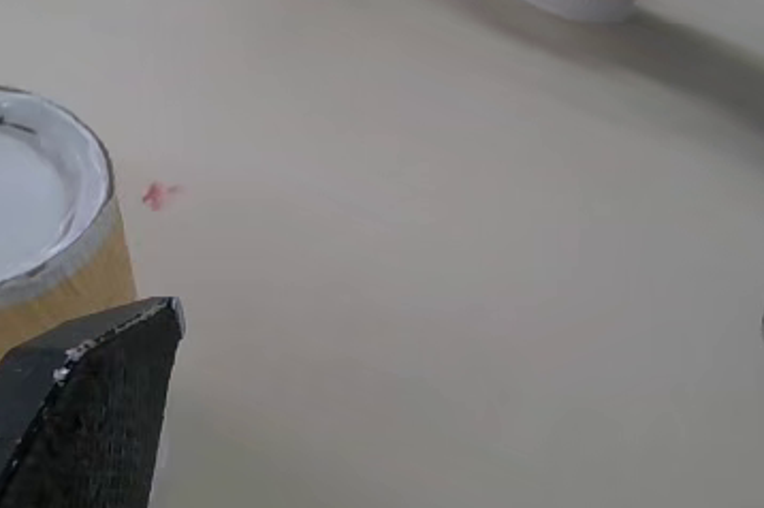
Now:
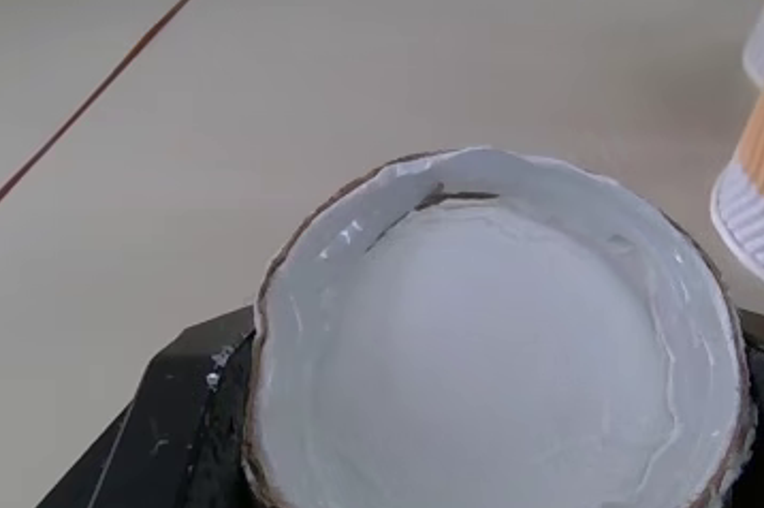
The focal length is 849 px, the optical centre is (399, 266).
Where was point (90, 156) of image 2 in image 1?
out of view
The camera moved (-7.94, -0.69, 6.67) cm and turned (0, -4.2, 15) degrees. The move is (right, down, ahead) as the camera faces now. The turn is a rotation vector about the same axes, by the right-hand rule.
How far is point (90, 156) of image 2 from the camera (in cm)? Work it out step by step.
Same point in image 1: out of view, so can't triangulate
Estimated depth: about 24.6 cm
